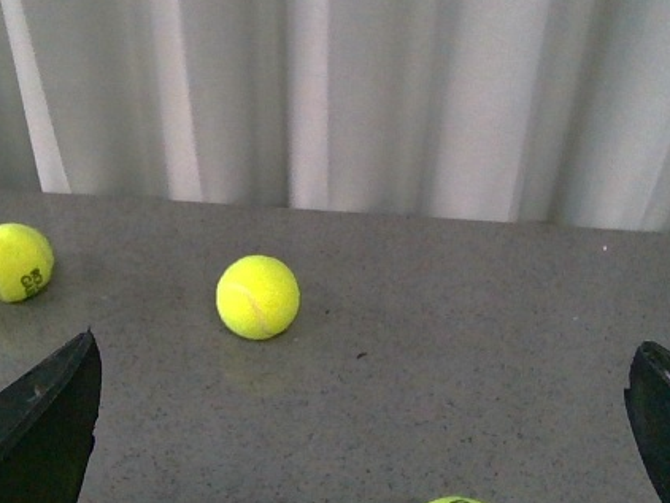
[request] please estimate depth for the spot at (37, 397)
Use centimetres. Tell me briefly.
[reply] The spot at (37, 397) sits 8.1 cm from the camera.
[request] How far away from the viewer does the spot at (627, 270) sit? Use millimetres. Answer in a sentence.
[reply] The spot at (627, 270) has a depth from the camera of 637 mm.
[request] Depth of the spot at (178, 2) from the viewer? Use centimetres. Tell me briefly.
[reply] The spot at (178, 2) sits 57.9 cm from the camera.
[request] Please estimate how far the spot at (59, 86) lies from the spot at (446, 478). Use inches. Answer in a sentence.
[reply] In the real scene, the spot at (59, 86) and the spot at (446, 478) are separated by 20.9 in, point to point.
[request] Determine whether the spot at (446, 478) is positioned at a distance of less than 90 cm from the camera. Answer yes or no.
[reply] Yes
